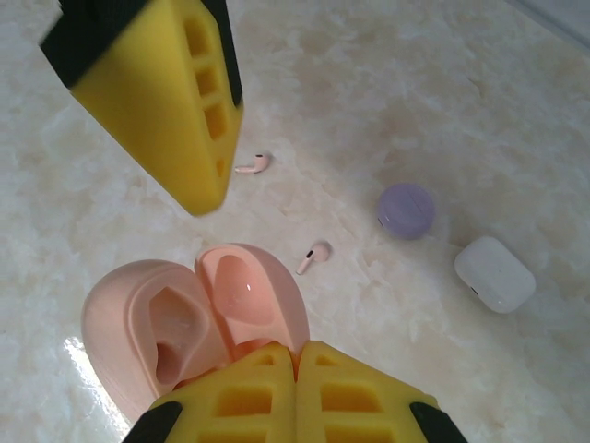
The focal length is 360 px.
Pick the nearer of pixel <430, 29> and the white case at <495, 273>. Tell me briefly. The white case at <495, 273>.
depth from camera for the round purple case at <406, 209>
Tell me briefly. The depth is 0.307 m.
How much further from the camera does the marble tabletop at <387, 102> appear to be than pixel <382, 213>? Tell me briefly. 0.056 m more distance.
From the camera, how far is the pale pink charging case at <167, 323>? Tell me briefly. Roughly 0.079 m.
